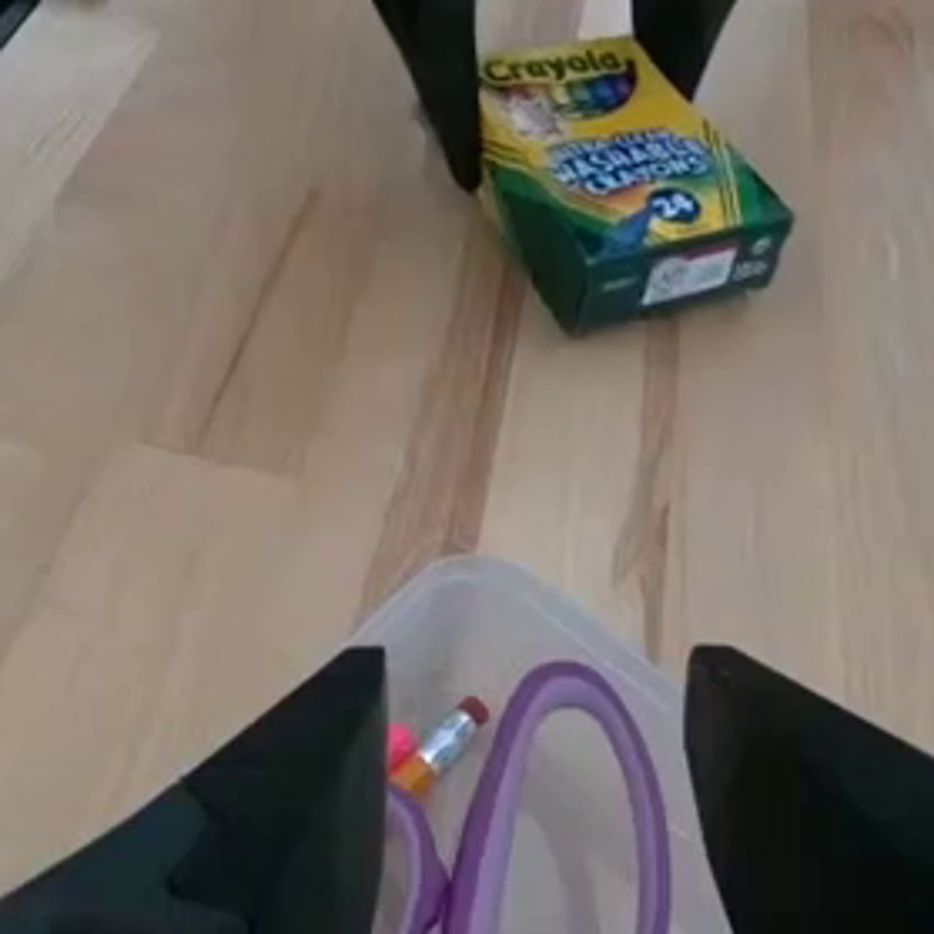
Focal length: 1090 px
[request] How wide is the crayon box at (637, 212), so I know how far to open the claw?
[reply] My estimate is 0.074 meters.
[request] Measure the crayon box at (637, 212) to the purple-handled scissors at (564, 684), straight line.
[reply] About 0.151 meters, straight-line.
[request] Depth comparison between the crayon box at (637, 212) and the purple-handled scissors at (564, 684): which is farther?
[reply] The farther one is the crayon box.
